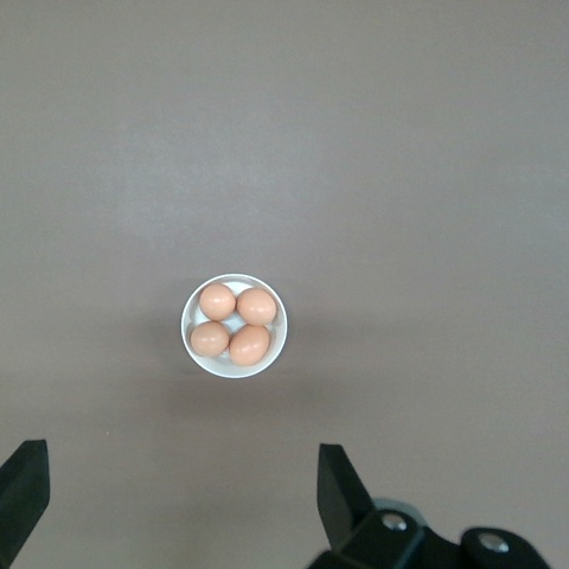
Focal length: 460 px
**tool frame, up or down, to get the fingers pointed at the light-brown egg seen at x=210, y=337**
You'd move down.

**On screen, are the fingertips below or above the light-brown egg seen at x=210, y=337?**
In the photo, the fingertips are below the light-brown egg seen at x=210, y=337.

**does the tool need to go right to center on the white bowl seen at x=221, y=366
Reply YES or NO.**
YES

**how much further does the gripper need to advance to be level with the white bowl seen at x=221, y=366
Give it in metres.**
Roughly 0.359 metres ahead of the tips.

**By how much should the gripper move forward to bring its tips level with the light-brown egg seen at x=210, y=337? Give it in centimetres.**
About 34.9 centimetres.

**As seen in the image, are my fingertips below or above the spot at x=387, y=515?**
The fingertips appear above the spot at x=387, y=515 in the image.

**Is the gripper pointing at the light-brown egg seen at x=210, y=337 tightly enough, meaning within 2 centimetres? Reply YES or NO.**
NO

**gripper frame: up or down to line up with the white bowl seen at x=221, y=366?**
Move down.

